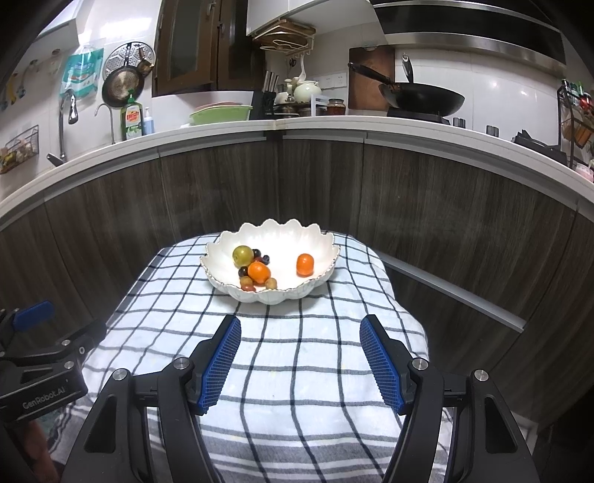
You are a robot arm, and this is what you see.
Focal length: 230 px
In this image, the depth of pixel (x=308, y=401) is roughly 24.6 centimeters.
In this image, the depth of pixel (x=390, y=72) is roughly 79.3 centimeters.
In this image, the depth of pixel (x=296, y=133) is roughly 71.9 centimeters.
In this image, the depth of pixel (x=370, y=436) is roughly 18.8 centimeters.
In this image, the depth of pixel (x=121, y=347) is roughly 29.0 centimeters.
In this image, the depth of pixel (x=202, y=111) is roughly 82.1 centimeters.
